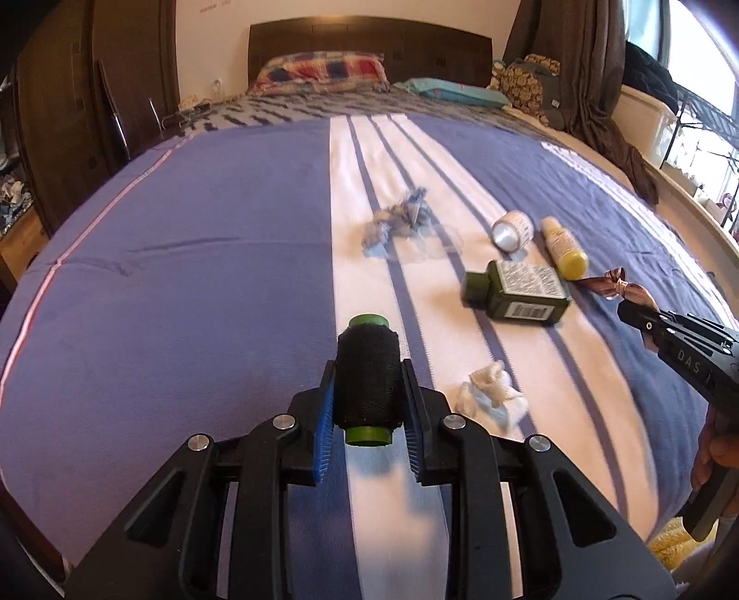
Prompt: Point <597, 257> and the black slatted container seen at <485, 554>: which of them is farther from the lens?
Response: No black slatted container in this image.

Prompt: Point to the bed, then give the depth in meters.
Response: <184, 287>, 0.195 m

